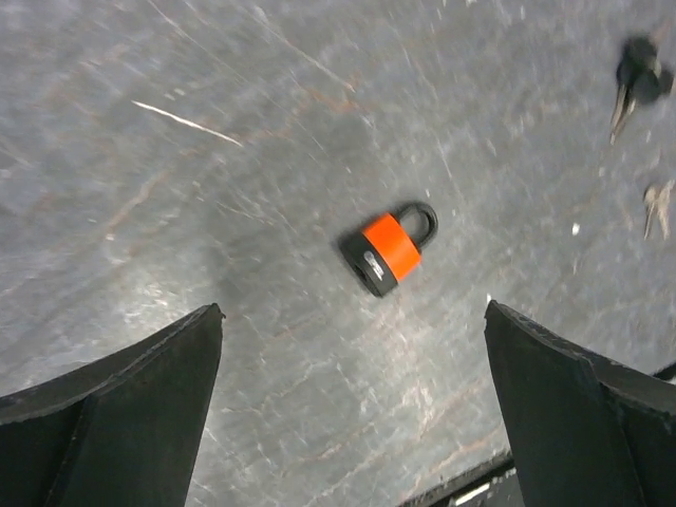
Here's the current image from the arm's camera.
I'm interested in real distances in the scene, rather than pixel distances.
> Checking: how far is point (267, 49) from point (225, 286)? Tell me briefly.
Close to 16.3 cm.
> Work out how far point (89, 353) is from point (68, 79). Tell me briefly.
~17.0 cm
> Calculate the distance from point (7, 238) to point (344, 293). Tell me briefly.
~21.2 cm
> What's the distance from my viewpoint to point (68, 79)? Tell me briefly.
Close to 28.7 cm.
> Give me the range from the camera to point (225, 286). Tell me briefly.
31.1 cm.
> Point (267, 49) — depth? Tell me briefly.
Its depth is about 31.2 cm.
